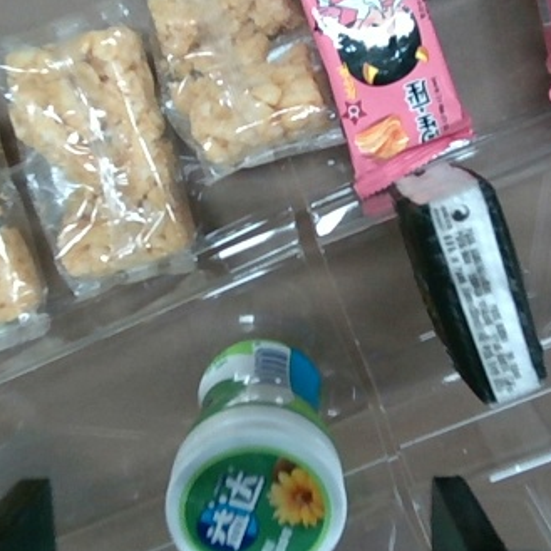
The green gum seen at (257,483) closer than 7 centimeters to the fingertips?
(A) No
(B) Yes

B

